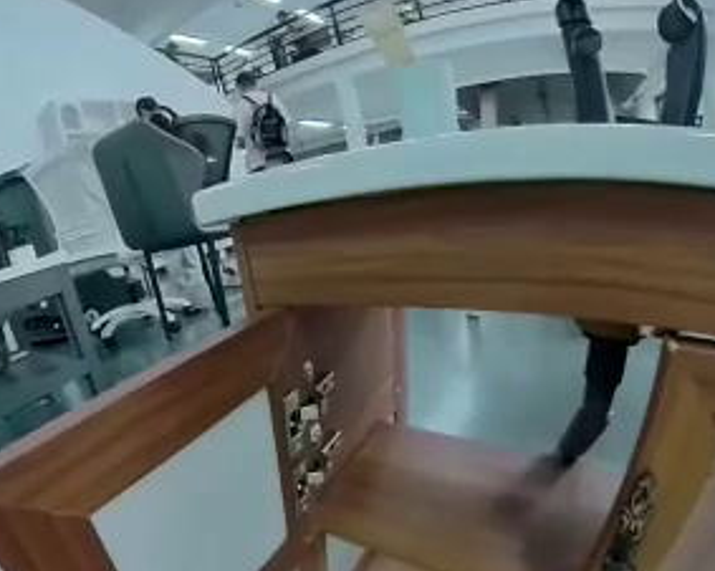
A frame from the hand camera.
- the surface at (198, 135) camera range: 66.4 inches
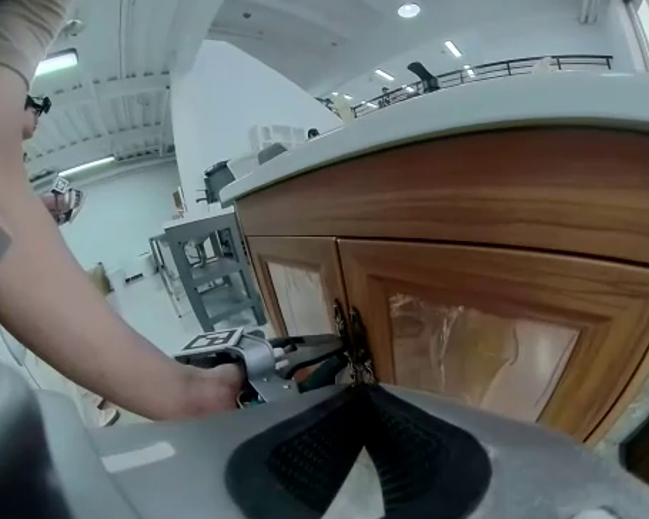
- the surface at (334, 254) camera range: 9.0 inches
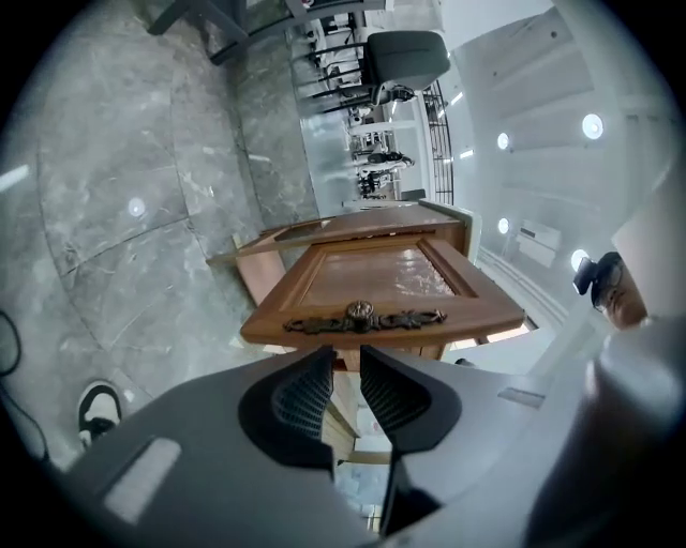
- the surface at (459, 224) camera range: 12.6 inches
